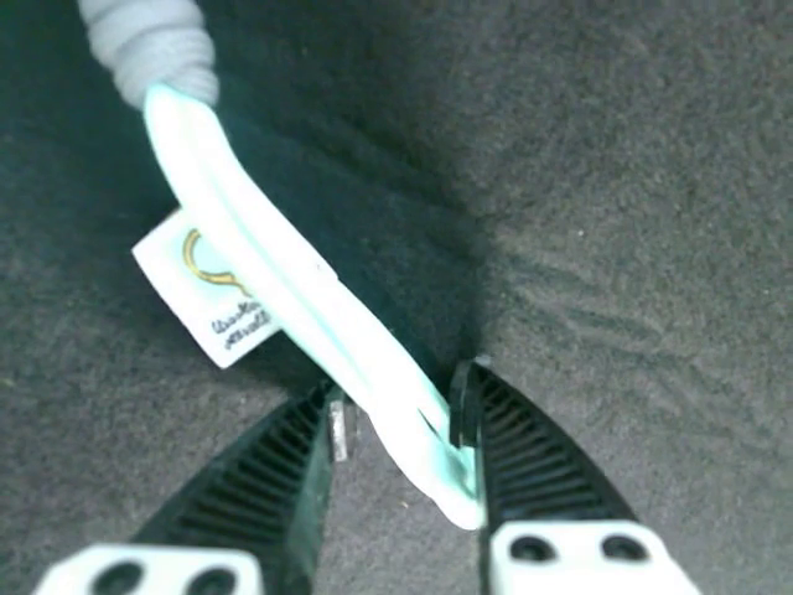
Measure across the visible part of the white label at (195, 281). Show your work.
Real size: about 3.2 cm
Endpoints: (153, 229), (250, 349)
Apparent size = sqrt((250 - 153)^2 + (349 - 229)^2) = 154 px
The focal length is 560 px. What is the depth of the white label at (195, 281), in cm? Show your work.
Depth = focal length * real size / apparent size = 560 * 3.2 / 154 = 11.6 cm
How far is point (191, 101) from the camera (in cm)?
10.5
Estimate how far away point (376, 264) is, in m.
0.13
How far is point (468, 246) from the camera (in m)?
0.14
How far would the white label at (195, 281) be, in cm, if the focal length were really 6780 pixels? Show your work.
Depth = focal length * real size / apparent size = 6780 * 3.2 / 154 = 140.9 cm
